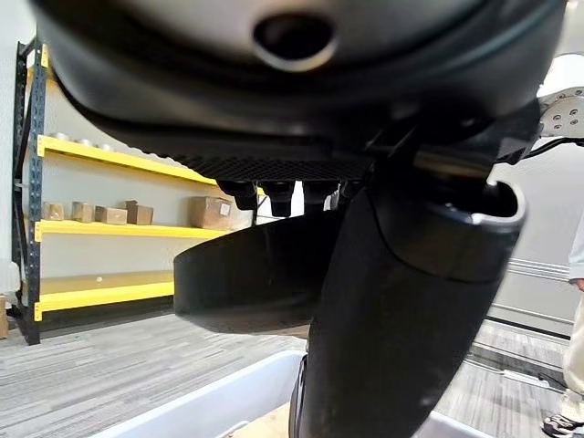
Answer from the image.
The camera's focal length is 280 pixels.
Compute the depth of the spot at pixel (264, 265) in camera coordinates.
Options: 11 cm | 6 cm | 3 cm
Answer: 11 cm
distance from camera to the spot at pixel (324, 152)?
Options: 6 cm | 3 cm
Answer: 6 cm
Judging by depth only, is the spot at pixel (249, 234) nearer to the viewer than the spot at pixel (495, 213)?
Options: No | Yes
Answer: No
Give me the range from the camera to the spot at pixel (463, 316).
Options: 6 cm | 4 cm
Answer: 6 cm
